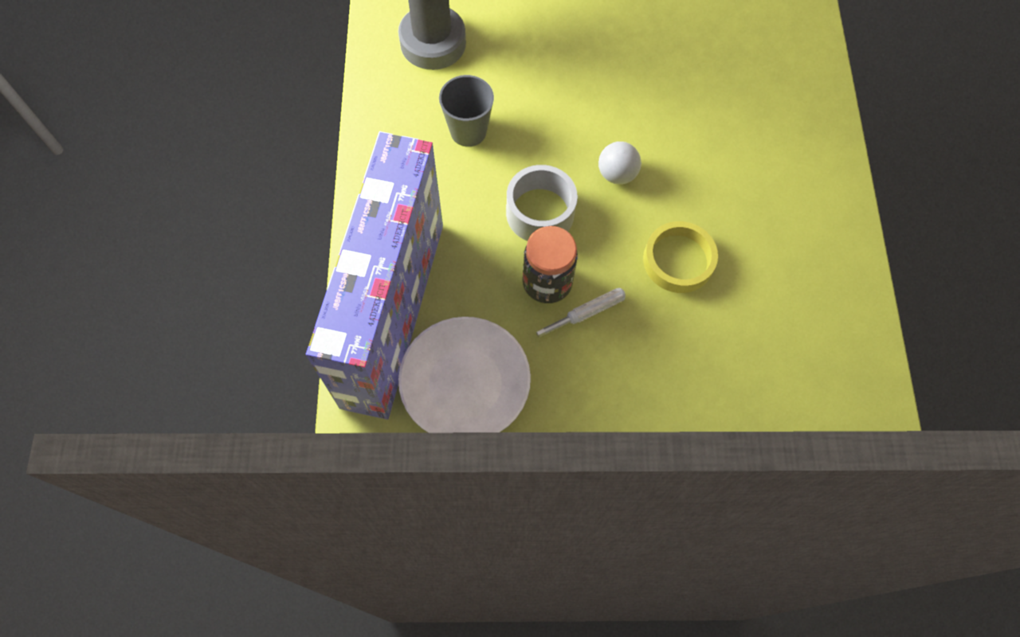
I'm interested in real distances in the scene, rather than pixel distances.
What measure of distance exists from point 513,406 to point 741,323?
0.315 metres

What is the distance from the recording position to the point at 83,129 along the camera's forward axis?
7.529 ft

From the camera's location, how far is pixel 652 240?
43.54 inches

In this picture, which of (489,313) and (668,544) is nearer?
(668,544)

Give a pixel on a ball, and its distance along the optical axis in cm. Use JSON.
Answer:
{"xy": [620, 162], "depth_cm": 111.7}

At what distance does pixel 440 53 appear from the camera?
1204 millimetres

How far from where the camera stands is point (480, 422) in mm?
1026

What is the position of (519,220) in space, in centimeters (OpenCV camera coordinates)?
(1.3, -12.5, 109.3)

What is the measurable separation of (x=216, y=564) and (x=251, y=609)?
0.128m

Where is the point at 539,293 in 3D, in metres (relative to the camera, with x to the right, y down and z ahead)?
(0.037, -0.031, 1.066)

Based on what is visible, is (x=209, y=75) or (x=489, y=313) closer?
(x=489, y=313)

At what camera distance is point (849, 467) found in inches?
16.67

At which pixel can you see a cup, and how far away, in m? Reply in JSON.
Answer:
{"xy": [467, 104], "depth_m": 1.180}

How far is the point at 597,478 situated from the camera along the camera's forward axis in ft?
1.436

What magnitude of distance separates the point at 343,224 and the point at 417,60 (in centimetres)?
27.2

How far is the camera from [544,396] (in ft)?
3.443

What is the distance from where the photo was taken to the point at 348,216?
1.141m

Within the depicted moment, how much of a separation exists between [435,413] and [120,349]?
1335 mm
